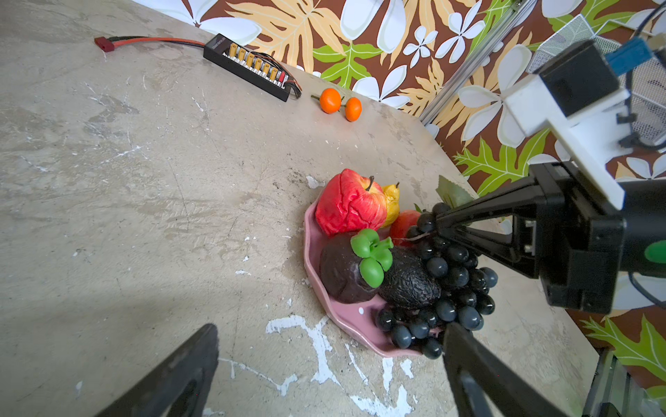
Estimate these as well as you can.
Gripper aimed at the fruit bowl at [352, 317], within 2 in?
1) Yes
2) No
2)
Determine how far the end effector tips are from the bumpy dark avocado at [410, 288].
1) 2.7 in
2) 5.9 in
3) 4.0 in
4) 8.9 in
2)
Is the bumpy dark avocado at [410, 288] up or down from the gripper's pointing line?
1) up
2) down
2)
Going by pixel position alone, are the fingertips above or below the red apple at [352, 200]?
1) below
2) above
1)
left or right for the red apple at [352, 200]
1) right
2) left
1)
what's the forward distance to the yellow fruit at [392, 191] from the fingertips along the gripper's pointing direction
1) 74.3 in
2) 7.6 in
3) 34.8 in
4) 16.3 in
2)
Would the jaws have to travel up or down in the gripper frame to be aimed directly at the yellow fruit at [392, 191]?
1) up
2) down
2)
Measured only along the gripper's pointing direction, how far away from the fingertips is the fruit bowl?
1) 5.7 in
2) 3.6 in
2)
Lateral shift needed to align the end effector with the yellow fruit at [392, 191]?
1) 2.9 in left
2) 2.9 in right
2)
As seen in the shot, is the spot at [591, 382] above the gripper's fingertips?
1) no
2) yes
1)
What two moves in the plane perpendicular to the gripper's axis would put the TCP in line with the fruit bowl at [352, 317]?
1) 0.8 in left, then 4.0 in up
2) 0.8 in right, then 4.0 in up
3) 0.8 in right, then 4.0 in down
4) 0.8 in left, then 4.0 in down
3)
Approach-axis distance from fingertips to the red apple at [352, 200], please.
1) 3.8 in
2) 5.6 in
2)
